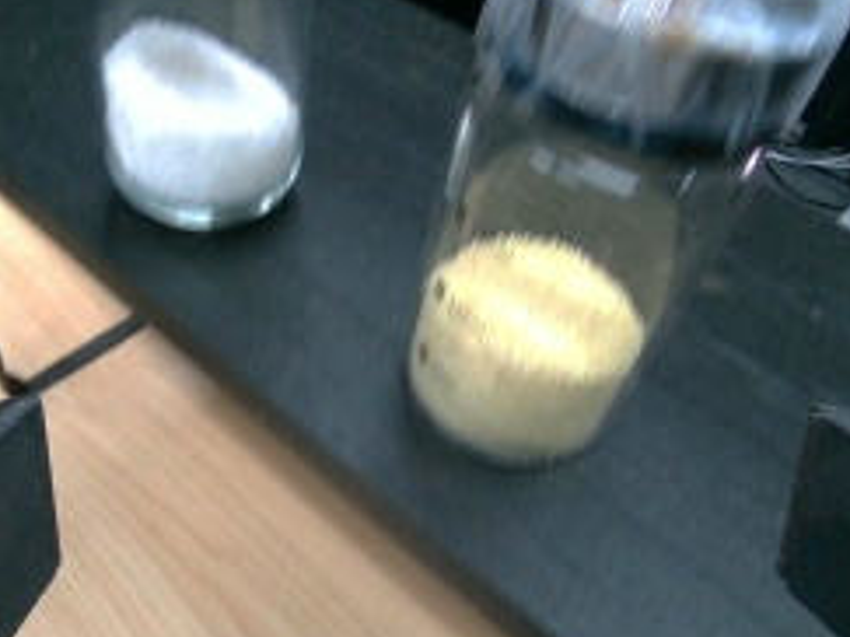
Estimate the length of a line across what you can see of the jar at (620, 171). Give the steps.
Real size ≈ 5.3 cm
Edge pixels: (474, 87), (725, 233)
Size in pixels = √((725 - 474)² + (233 - 87)²) = 290 px
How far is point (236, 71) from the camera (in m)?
0.19
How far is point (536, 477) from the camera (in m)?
0.19
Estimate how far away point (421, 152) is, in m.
0.27
